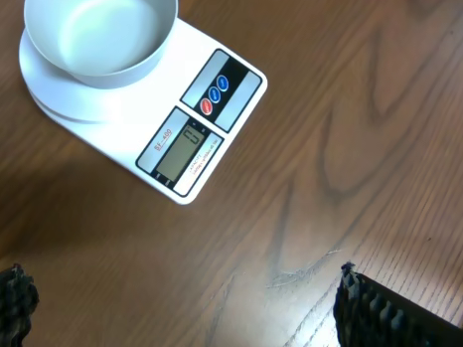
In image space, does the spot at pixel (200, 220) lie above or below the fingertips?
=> above
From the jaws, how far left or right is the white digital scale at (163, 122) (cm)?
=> 2.1 centimetres to the left
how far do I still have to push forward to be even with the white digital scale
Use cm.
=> 21.6 centimetres
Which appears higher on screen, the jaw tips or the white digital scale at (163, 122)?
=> the white digital scale at (163, 122)
